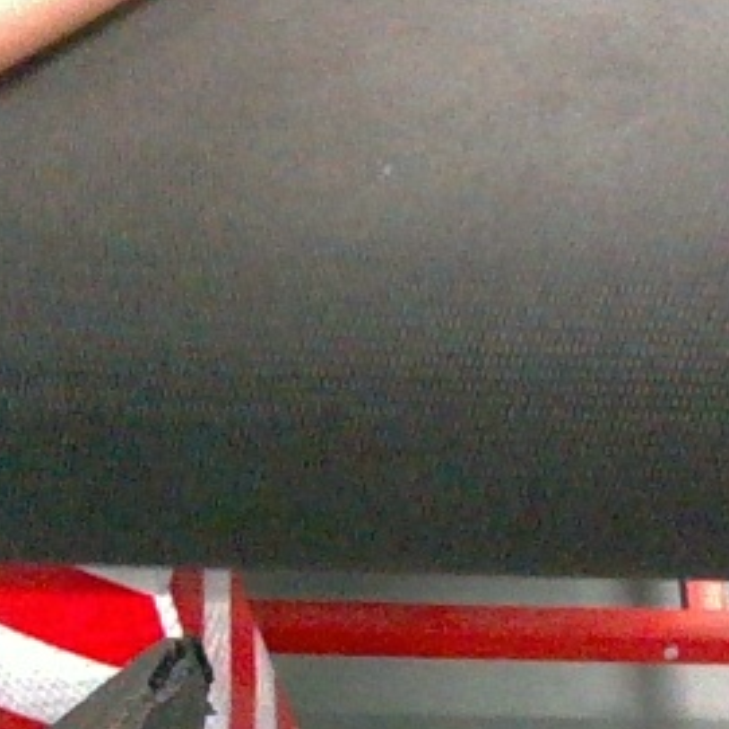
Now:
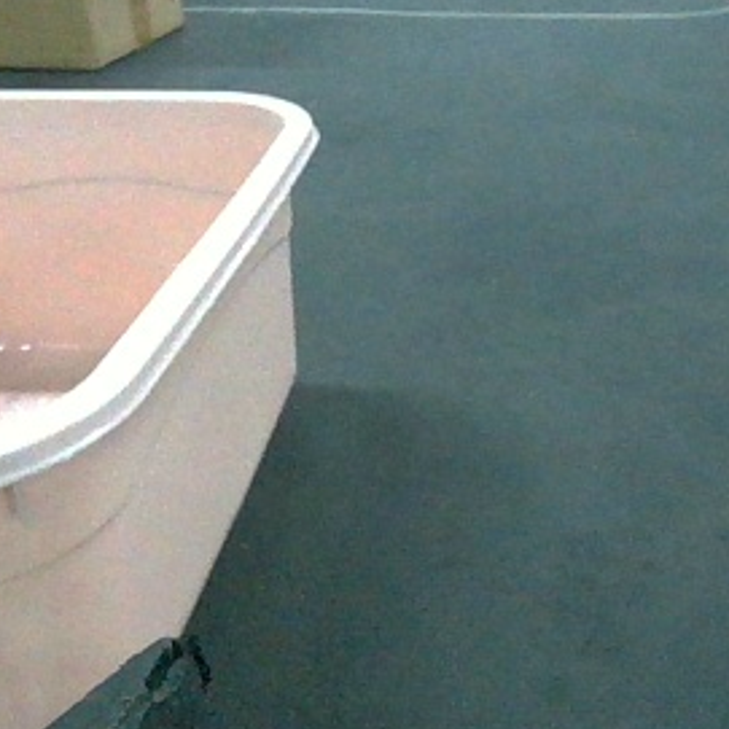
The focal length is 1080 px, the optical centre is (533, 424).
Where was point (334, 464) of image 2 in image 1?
out of view
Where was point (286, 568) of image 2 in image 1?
[196, 32]
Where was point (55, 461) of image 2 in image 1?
out of view
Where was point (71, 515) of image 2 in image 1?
out of view
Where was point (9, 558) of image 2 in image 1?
out of view
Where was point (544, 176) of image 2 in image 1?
out of view
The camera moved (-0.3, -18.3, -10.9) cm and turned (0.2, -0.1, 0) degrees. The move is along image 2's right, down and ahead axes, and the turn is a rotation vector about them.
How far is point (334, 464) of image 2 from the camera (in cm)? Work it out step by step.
Match in image 1: out of view, so can't triangulate
Depth by eye: about 51.7 cm
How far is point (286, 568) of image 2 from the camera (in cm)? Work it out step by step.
Match in image 1: (196, 32)
Lens distortion: small
With the camera's turn undone = (196, 32) rotated by (-0.2, 0.1, 0) degrees = (198, 36)
Parallax in y = 36 - 568 = -532 px
Pixels from centre = 36 - 424 = -388 px
Depth = (focal length * move down - pixels from centre * move ahead) / parallax = (1080 * (-18.3) - (-388) * (-10.9)) / (-532) = (-19764 - 4229.2) / (-532) = -23993.2 / (-532) = 45.1 cm
